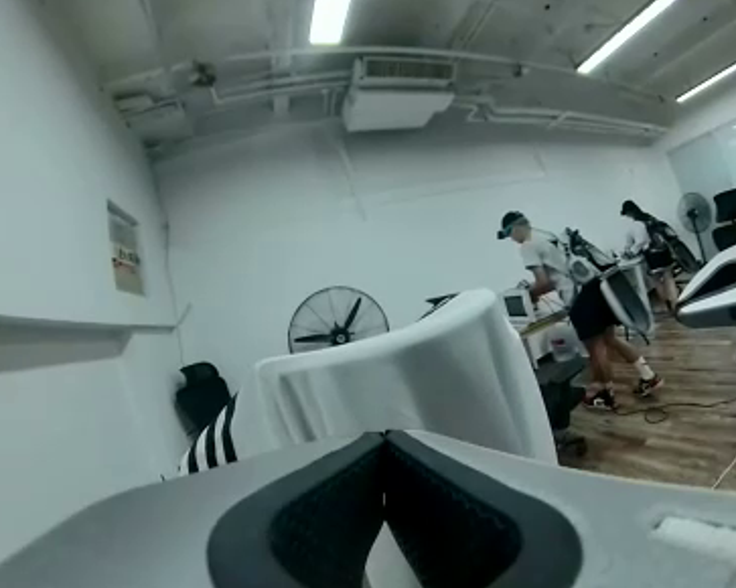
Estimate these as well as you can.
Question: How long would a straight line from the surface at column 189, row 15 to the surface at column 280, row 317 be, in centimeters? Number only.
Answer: 237.1

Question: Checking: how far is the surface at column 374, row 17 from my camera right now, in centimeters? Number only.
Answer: 199.3

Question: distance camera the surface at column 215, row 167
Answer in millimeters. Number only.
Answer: 2557

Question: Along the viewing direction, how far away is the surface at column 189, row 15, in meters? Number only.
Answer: 1.417

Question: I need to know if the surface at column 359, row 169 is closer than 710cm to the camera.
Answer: Yes.

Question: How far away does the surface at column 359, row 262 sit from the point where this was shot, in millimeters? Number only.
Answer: 2834

